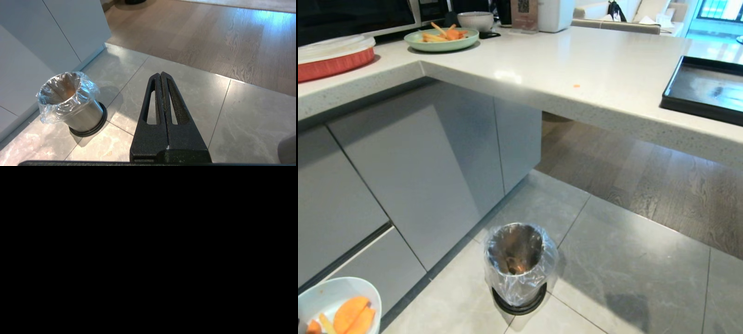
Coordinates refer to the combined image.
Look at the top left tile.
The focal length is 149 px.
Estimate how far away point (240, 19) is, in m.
1.31
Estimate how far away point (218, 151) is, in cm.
67.4
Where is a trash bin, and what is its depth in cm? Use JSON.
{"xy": [69, 101], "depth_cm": 60.2}
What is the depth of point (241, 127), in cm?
72.6
